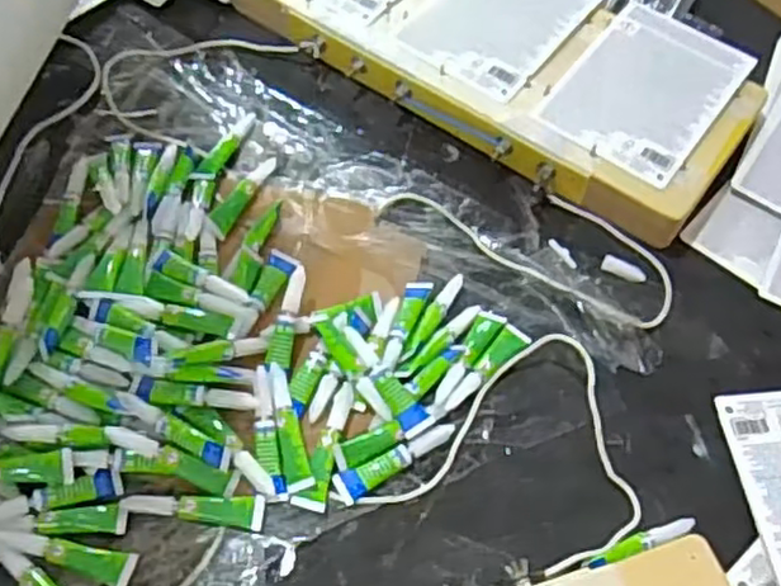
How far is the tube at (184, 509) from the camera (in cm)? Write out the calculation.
Opposite edges: (122, 499), (264, 520)
Physical size ≈ 8.5 cm
Apparent size = √((264 - 122)² + (520 - 499)²) = 144 px
Focal length ≈ 830 px
Distance from the camera = focal length × physical size / apparent size = 830 × 8.5 / 144 = 49.0 cm
